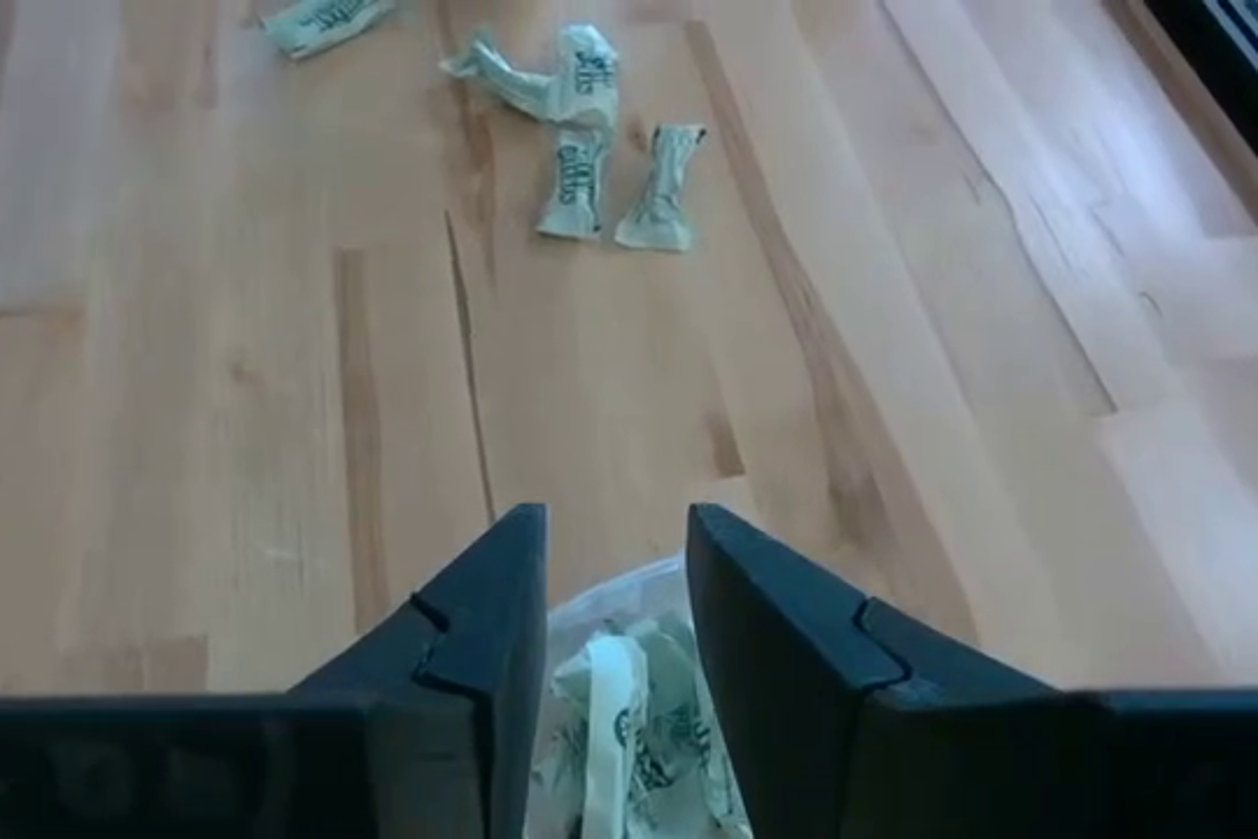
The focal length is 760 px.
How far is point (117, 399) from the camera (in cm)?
25.4
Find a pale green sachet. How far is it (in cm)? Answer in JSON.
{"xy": [655, 229], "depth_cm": 29.6}
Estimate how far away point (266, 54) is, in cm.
32.8
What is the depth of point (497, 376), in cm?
26.7
